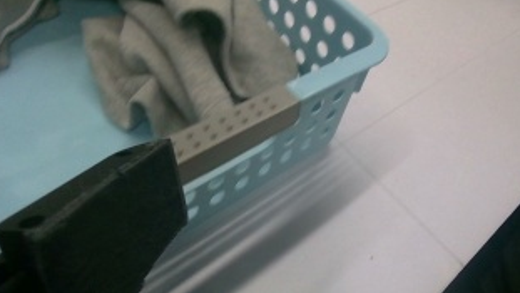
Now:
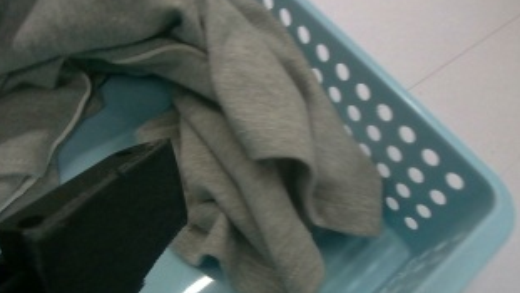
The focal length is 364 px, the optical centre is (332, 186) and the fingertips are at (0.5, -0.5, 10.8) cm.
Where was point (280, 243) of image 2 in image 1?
[196, 86]
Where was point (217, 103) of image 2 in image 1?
out of view
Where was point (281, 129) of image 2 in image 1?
out of view
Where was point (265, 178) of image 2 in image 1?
[189, 42]
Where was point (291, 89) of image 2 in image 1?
out of view
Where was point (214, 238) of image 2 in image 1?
[143, 91]
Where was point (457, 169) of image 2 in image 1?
[349, 28]
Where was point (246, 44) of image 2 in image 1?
out of view
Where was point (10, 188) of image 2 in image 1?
out of view
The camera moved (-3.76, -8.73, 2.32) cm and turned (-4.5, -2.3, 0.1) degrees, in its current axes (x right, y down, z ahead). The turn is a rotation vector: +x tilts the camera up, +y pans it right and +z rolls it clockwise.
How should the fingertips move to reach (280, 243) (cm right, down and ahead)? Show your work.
Match in image 1: (196, 86)
Lens distortion: small
Without the rotation = (196, 86) rotated by (4.5, 2.3, -0.1) degrees = (209, 56)
Disparity in y = 56 - 243 = -187 px
Pixels from centre = 56 - 186 = -130 px
Depth = (focal length * move down - pixels from centre * move ahead) / disparity = (364 * (-8.73) - (-130) * 2.32) / (-187) = (-3177.72 - (-301.6)) / (-187) = -2876.12 / (-187) = 15.4 cm
Right of the camera = (x - centre x) * depth / focal length = (280 - 332) * 15.4 / 364 = -2.2 cm
Down from the camera = (y - centre y) * depth / focal length = (243 - 186) * 15.4 / 364 = 2.4 cm
Offset = (right, down, depth) - fingertips = (-2.2, 2.4, 15.4) - (0.5, -0.5, 10.8) = (-2.7, 2.9, 4.6) cm
Is that point where the fingertips would close? no
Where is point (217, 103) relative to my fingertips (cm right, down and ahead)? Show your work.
Match in image 1: out of view, so can't triangulate
Estimated depth ≈ 19.0 cm
Right of the camera = (x - centre x) * depth / focal length = (217 - 332) * 19.0 / 364 = -6.0 cm
Down from the camera = (y - centre y) * depth / focal length = (103 - 186) * 19.0 / 364 = -4.3 cm
Offset = (right, down, depth) - fingertips = (-6.0, -4.3, 19.0) - (0.5, -0.5, 10.8) = (-6.5, -3.8, 8.2) cm
Is that point where the fingertips would close? no
